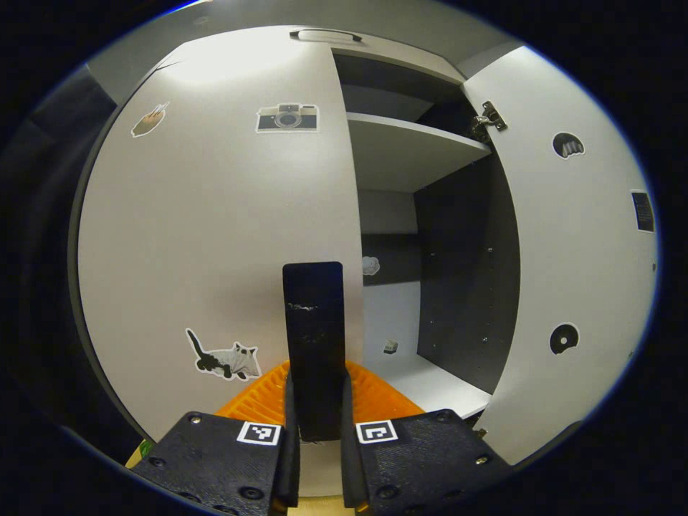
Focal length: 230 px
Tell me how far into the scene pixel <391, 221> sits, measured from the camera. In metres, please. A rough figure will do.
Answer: 0.50 metres
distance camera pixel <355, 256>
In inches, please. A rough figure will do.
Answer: 6 inches
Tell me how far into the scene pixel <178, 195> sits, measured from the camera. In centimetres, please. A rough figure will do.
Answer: 13 centimetres
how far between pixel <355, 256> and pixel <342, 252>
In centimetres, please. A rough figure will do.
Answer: 1 centimetre
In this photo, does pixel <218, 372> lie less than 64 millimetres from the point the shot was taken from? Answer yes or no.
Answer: No
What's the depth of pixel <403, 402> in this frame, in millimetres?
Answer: 85 millimetres
